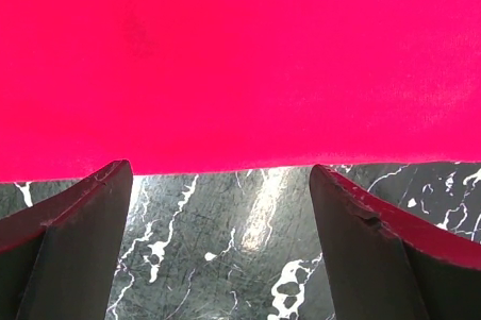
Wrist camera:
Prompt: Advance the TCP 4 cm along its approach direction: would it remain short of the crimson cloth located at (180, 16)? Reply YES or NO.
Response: YES

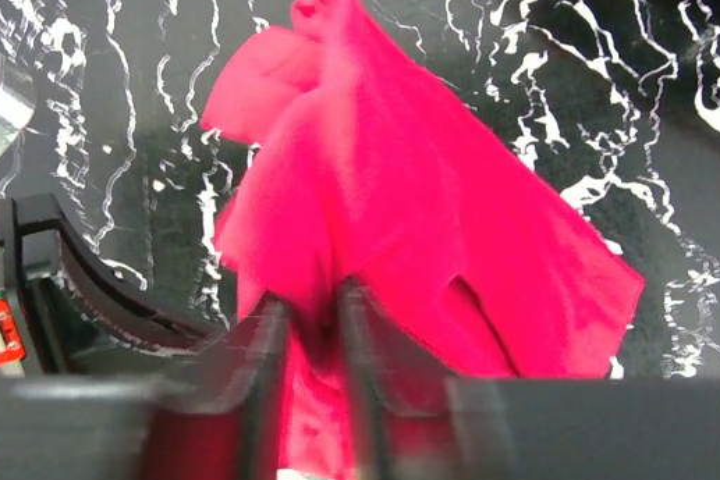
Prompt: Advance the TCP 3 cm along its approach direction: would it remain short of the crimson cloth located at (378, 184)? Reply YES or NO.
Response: NO

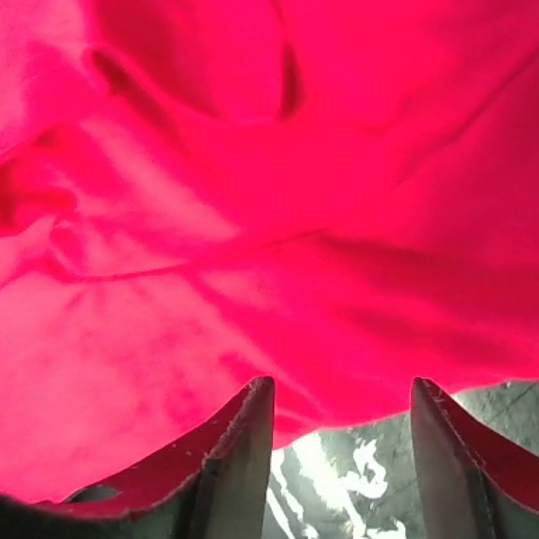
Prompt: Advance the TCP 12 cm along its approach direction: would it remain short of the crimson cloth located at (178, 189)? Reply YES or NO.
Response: NO

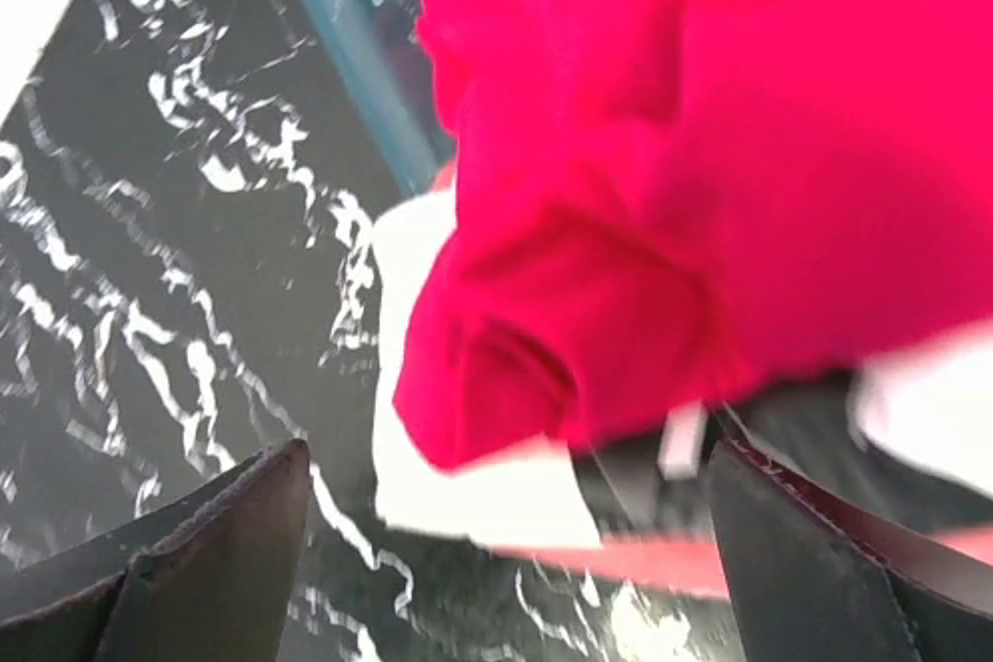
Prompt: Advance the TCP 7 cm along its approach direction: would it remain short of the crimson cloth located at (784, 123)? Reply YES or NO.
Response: NO

